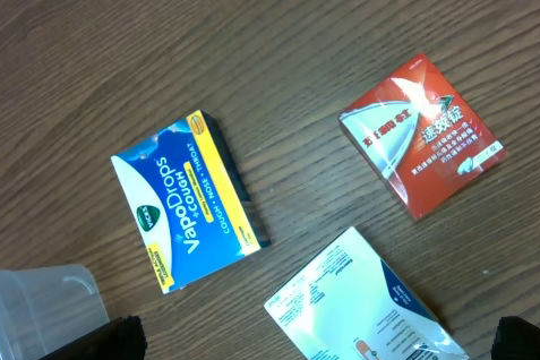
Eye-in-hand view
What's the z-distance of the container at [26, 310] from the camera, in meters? roughly 0.231 meters
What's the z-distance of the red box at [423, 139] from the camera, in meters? roughly 0.237 meters
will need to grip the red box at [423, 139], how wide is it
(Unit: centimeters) roughly 7.1 centimeters
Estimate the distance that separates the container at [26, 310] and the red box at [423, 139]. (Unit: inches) roughly 10.9 inches
